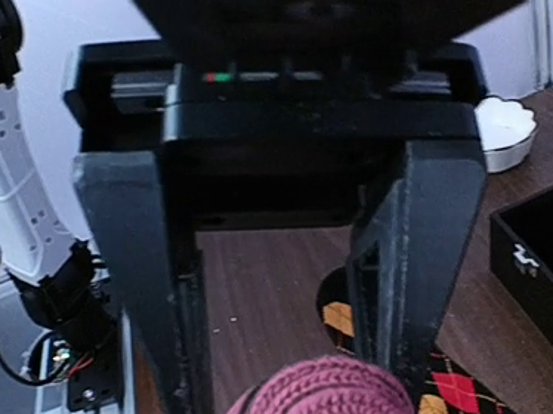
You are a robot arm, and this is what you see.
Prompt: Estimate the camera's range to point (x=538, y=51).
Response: approximately 730 mm

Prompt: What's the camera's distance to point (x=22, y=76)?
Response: approximately 587 mm

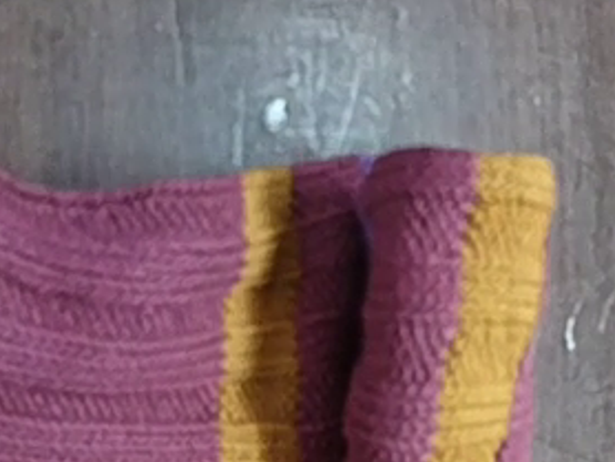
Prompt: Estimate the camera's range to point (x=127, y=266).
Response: approximately 77 mm

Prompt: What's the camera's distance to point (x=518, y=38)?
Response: approximately 113 mm

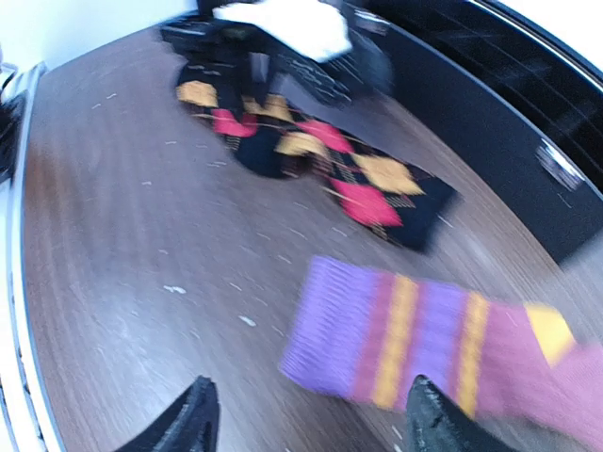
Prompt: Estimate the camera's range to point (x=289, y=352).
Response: approximately 176 mm

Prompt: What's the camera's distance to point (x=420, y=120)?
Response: approximately 293 mm

